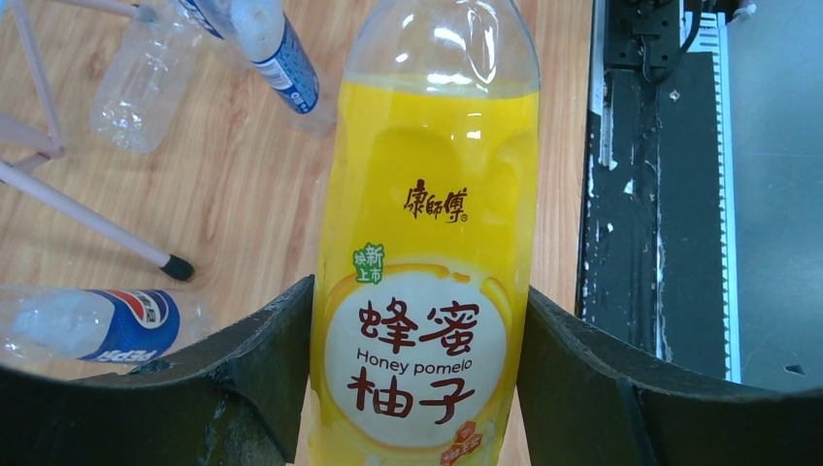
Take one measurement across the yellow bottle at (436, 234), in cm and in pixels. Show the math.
True span ≈ 5.1 cm
Edges: (323, 225), (532, 243)
Apparent span = √((532 − 323)² + (243 − 225)²) = 210 px
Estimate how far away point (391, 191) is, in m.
0.086
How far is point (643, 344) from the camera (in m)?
0.358
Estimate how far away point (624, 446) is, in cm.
6.5
